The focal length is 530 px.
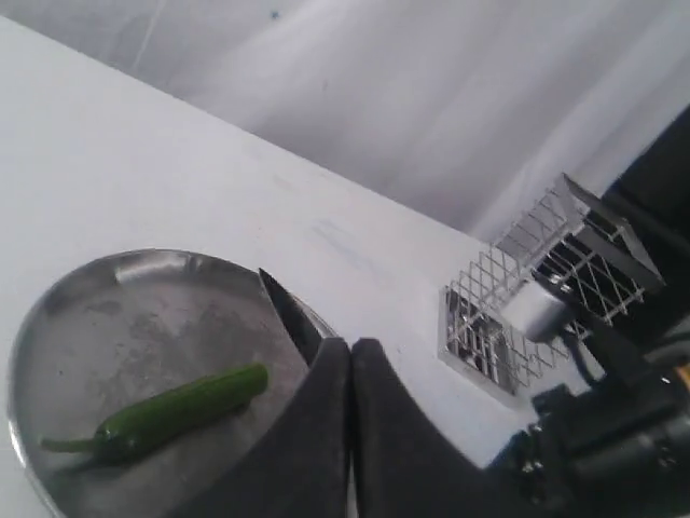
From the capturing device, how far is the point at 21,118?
0.46 meters

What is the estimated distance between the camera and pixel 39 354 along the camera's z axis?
0.29 m

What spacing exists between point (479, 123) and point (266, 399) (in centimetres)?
67.0

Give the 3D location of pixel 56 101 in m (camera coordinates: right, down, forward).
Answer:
(-0.273, -0.126, 0.511)

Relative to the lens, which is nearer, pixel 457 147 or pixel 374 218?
pixel 374 218

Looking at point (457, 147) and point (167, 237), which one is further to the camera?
point (457, 147)

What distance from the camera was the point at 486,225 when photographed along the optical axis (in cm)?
105.8

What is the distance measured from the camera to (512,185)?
1.01 meters

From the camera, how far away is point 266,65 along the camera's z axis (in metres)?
0.74

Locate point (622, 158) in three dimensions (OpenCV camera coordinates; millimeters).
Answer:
(545, -149, 1045)

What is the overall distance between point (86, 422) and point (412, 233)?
1.968ft

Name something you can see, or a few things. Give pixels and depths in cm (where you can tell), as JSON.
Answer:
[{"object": "knife blade", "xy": [289, 315]}, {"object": "plate", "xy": [141, 262], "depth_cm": 38.4}]

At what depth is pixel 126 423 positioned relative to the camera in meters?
0.28

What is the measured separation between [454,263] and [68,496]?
0.66 metres

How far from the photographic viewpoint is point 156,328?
361mm

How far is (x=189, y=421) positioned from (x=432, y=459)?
0.27 meters

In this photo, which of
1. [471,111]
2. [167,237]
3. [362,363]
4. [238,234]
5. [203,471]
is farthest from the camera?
[471,111]

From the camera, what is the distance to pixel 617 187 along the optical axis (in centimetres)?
130.8
